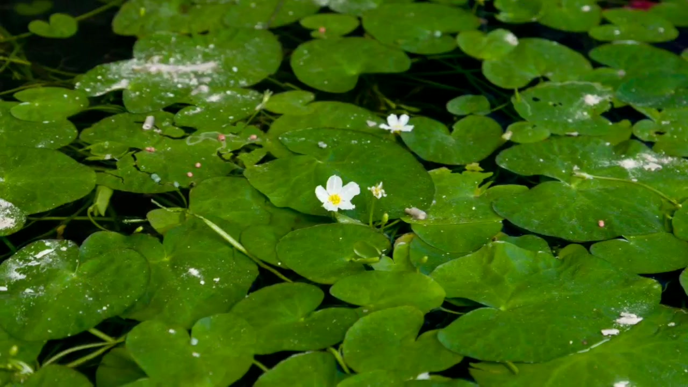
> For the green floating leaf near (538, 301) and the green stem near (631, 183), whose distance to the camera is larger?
The green stem.
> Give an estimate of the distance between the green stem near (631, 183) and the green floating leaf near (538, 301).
0.089 m.
